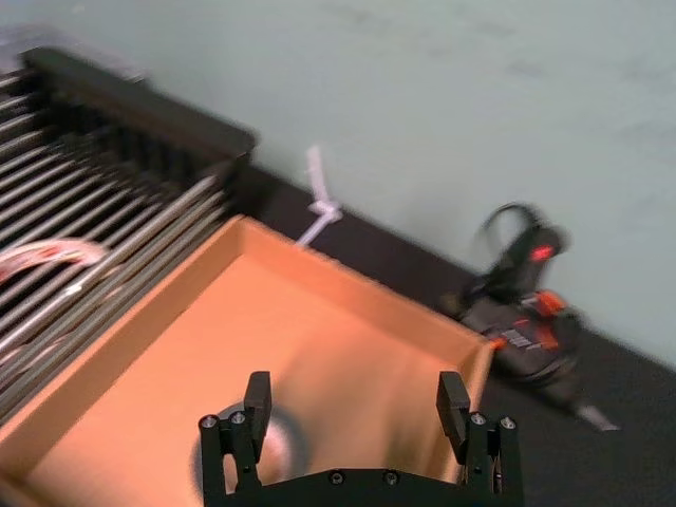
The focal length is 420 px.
**Question:** Find which of the spot at pixel column 582, row 269 and the spot at pixel column 631, row 70 lies farther from the camera.
**Answer:** The spot at pixel column 582, row 269

**Question:** Find the depth of the spot at pixel column 348, row 19. Report lengths in meters. A rough figure will do.
**Answer:** Around 0.29 metres

**Question:** Do you think the spot at pixel column 225, row 25 or the spot at pixel column 386, row 467 is closer to the camera?
**Answer:** The spot at pixel column 386, row 467

